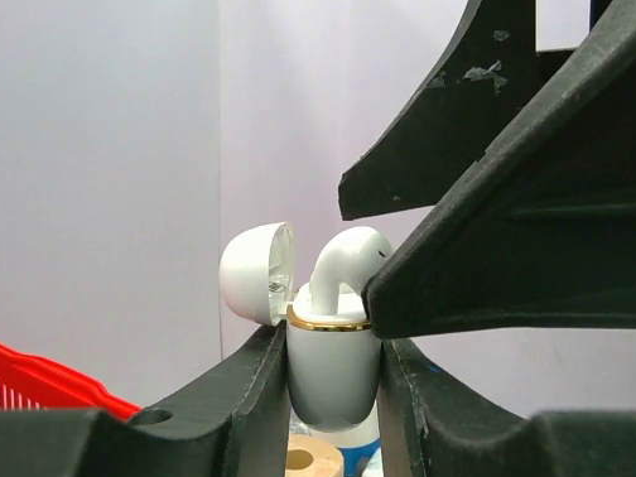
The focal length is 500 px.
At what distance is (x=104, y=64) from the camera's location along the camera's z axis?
691mm

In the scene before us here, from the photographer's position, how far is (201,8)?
2.730 feet

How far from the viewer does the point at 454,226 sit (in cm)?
9.5

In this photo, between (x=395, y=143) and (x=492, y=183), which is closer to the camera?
(x=492, y=183)

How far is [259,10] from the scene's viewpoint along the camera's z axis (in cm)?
82.9

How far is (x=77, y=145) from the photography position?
2.193ft

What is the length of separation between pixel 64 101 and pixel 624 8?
691mm

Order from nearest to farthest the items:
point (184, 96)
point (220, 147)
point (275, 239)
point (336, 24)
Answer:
point (275, 239) → point (336, 24) → point (184, 96) → point (220, 147)

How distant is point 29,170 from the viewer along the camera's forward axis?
24.28 inches

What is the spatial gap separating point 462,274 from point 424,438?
0.04 metres

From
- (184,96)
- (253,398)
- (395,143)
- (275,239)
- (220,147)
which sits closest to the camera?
(253,398)

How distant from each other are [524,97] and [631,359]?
0.59m

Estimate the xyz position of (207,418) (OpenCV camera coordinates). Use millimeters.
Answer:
(-16, 27, 73)

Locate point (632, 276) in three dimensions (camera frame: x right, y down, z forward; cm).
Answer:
(6.2, 0.8, 9.4)

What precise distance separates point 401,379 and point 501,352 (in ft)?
2.20

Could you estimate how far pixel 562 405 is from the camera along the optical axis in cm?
66.6

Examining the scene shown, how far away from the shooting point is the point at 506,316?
10.0 centimetres

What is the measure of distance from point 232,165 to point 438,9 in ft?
1.38

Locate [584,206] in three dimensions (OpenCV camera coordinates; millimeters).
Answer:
(50, -6, 91)

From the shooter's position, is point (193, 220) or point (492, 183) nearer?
point (492, 183)

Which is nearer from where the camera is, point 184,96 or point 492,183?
point 492,183

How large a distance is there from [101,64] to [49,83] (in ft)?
0.27

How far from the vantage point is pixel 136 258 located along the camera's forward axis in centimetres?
76.5
